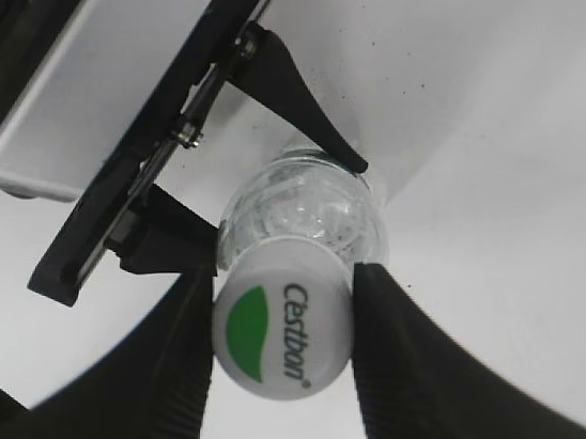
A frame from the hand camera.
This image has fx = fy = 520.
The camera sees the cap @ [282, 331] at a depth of 0.111 m.
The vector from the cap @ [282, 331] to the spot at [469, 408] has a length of 0.049 m.
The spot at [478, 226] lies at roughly 0.276 m from the camera.
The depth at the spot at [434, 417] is 0.067 m.
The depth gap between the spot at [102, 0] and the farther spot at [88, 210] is 0.084 m.
